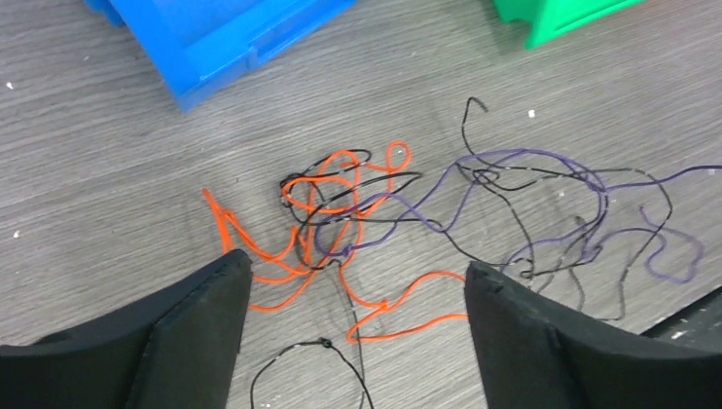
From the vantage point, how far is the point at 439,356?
0.888ft

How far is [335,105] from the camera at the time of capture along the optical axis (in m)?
0.255

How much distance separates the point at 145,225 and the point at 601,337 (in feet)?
0.712

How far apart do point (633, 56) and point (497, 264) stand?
202 millimetres

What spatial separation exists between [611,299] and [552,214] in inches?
3.36

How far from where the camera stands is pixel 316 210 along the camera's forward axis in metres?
0.249

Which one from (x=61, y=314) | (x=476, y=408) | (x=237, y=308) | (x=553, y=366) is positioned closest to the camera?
(x=553, y=366)

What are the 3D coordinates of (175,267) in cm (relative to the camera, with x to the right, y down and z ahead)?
(-10.0, 3.4, 22.6)

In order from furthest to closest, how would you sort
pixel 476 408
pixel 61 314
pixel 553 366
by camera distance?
pixel 476 408 → pixel 61 314 → pixel 553 366

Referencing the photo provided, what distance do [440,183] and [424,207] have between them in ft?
0.064

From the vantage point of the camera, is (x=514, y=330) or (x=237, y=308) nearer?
(x=514, y=330)

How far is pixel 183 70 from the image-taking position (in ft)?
0.565

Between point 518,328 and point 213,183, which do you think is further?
point 213,183

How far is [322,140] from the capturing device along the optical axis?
0.252 meters

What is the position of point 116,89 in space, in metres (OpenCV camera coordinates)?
(-0.128, -0.060, 0.221)

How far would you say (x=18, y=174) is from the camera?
20.7 centimetres

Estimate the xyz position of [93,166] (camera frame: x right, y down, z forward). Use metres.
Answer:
(-0.137, -0.020, 0.217)

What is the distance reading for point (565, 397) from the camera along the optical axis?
0.073 meters

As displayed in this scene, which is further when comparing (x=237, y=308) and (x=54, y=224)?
(x=54, y=224)

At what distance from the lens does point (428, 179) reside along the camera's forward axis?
272 mm

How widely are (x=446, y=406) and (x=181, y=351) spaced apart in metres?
0.227

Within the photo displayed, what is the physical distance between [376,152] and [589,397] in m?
0.208

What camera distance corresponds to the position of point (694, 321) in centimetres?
33.9
